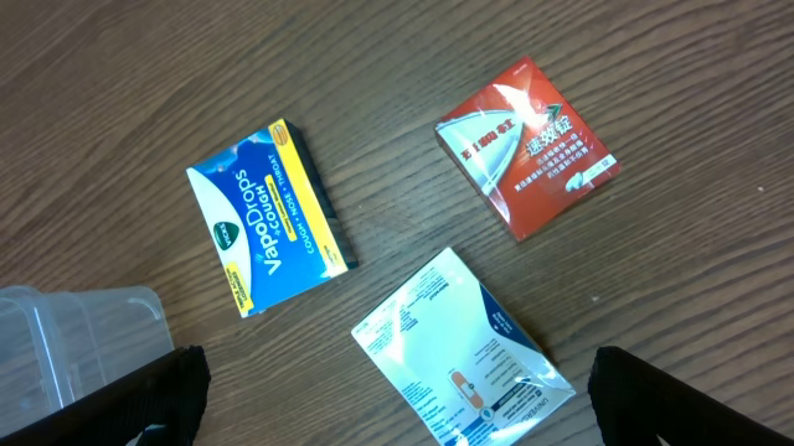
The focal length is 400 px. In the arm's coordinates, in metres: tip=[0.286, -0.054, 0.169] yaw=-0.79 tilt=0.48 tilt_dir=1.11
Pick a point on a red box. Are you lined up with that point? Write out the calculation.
Red box: pixel (519, 141)
Going straight down, the gripper lands at: (435, 287)
Error right in the image ≈ 0.048 m
Error up in the image ≈ 0.086 m
Image right, in the arm's axes = (cos(yaw), sin(yaw)) = (cos(-0.79), sin(-0.79)) = (0.704, -0.710)
Image up, in the arm's axes = (-sin(yaw), cos(yaw)) = (0.710, 0.704)
Move = error right * image right + error up * image up = 0.048 * (0.704, -0.710) + 0.086 * (0.710, 0.704) = (0.095, 0.026) m
Goal = tip + move = (0.286, -0.054) + (0.095, 0.026) = (0.381, -0.028) m
Distance to move = sqrt(0.095^2 + 0.026^2) = 0.098 m
Lined up (within 0.02 m)? 0.098 >= 0.02, so no
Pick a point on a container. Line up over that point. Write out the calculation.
Container: pixel (78, 336)
Going straight down, the gripper lands at: (435, 287)
Error right in the image ≈ -0.197 m
Error up in the image ≈ -0.027 m
Image right, in the arm's axes = (cos(yaw), sin(yaw)) = (cos(-0.79), sin(-0.79)) = (0.704, -0.710)
Image up, in the arm's axes = (-sin(yaw), cos(yaw)) = (0.710, 0.704)
Move = error right * image right + error up * image up = -0.197 * (0.704, -0.710) + (-0.027) * (0.710, 0.704) = (-0.158, 0.121) m
Goal = tip + move = (0.286, -0.054) + (-0.158, 0.121) = (0.128, 0.067) m
Distance to move = sqrt((-0.158)^2 + 0.121^2) = 0.199 m
Lined up to begin with (within 0.02 m)? 0.199 >= 0.02, so no
